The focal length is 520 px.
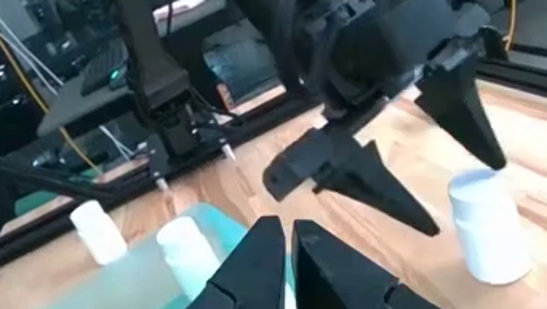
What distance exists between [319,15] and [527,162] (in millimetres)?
258

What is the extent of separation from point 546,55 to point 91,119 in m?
2.311

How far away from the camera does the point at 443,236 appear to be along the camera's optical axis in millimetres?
418

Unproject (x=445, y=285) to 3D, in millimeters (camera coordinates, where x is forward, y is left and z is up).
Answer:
(372, -121, -93)

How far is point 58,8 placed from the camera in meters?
3.449

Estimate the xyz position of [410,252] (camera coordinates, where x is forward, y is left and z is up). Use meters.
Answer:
(0.417, -0.108, -0.078)

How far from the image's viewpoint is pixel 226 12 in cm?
124.0

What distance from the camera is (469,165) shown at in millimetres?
493

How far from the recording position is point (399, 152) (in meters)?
0.569

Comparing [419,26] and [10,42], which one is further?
[10,42]

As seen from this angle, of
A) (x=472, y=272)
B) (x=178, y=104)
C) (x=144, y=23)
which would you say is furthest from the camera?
(x=178, y=104)

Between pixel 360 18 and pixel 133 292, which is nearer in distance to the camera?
pixel 360 18

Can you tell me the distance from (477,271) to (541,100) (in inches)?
10.41

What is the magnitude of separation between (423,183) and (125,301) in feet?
0.983

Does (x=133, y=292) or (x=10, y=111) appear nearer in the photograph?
(x=133, y=292)

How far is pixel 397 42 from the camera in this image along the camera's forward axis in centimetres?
27.4

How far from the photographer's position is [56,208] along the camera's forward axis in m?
0.803

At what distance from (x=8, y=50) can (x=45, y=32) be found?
27.4 centimetres

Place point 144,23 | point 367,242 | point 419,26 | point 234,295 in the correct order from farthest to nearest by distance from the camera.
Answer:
1. point 144,23
2. point 367,242
3. point 419,26
4. point 234,295

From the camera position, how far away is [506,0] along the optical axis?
3398 mm

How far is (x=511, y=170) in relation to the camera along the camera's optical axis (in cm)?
46.0

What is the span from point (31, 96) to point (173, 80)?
10.636 ft

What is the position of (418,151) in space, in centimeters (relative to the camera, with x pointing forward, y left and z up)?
(55.2, -15.1, 0.3)
